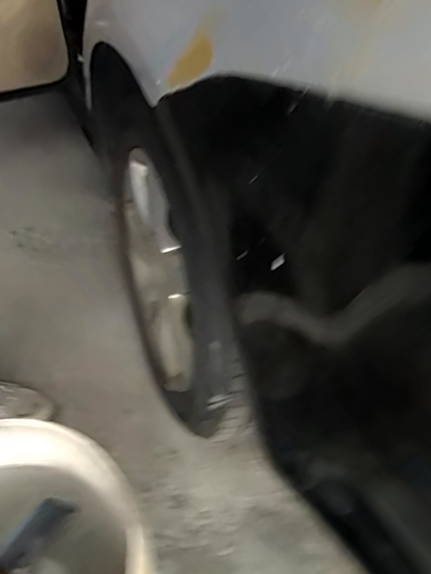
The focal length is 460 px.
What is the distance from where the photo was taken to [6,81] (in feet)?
4.16

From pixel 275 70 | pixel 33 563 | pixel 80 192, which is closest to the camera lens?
pixel 275 70

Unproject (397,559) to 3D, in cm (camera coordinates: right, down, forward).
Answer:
(15.7, 23.7, 40.4)

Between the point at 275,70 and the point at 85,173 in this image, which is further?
the point at 85,173

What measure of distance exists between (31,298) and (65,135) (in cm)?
87.4

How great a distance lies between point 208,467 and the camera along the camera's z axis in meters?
0.88

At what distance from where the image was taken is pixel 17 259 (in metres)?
1.32

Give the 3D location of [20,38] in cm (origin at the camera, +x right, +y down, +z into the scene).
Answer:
(-52.5, -66.9, 123.4)

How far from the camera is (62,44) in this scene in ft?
4.30

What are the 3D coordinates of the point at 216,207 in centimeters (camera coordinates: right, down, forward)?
(0.1, -7.9, 46.2)

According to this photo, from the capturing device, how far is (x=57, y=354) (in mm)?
1079

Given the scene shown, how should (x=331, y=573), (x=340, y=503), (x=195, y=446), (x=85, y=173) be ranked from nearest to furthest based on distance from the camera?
1. (x=340, y=503)
2. (x=331, y=573)
3. (x=195, y=446)
4. (x=85, y=173)

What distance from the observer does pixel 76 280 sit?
50.61 inches

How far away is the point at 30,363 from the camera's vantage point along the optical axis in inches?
40.97

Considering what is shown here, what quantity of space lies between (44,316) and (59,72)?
72.0cm

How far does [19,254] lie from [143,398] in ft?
2.10

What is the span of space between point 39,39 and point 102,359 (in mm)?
899

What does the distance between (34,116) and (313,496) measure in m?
1.81

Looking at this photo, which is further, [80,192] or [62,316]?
[80,192]

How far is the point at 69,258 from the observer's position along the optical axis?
1.35 metres

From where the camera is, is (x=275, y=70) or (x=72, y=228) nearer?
(x=275, y=70)

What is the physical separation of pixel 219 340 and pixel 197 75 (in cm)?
30.5

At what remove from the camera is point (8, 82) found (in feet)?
4.18
